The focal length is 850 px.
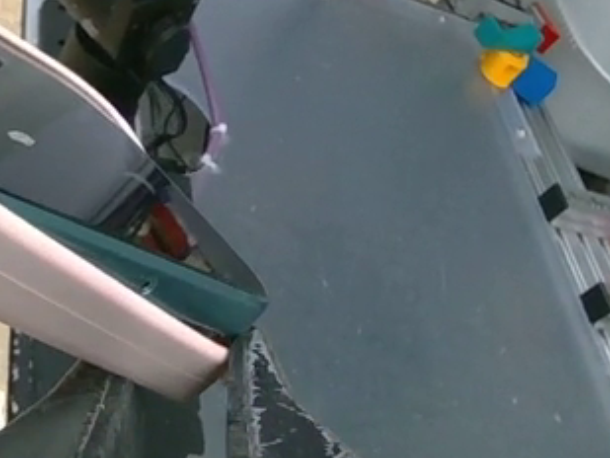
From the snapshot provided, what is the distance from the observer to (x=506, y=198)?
0.827 m

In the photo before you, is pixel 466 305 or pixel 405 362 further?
pixel 466 305

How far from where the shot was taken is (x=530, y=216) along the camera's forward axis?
2.727 ft

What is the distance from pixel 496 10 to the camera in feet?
3.379

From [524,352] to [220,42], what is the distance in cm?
35.9

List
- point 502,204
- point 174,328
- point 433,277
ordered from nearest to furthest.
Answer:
1. point 174,328
2. point 433,277
3. point 502,204

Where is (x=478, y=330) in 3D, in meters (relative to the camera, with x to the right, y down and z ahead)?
(0.135, 0.080, 0.688)

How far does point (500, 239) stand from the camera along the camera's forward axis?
77.9 centimetres

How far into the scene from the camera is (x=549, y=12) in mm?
1107

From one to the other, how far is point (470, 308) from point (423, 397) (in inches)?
4.49

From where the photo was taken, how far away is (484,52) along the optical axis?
3.114ft

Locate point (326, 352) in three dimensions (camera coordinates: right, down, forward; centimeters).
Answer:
(1.3, 8.4, 58.5)

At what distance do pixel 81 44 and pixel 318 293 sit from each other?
23.9 centimetres

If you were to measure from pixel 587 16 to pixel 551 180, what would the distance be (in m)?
0.444

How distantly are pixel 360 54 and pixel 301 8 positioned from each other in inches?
2.88

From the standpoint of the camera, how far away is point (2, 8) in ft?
2.013

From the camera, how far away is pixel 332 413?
1.829 feet

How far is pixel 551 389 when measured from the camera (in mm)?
696

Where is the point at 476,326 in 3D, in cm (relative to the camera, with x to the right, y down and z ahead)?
(13.4, 7.7, 69.1)

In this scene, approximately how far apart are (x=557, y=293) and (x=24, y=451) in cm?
74.0

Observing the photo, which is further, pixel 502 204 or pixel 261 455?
pixel 502 204

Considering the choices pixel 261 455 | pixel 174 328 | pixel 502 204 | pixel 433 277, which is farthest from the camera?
pixel 502 204
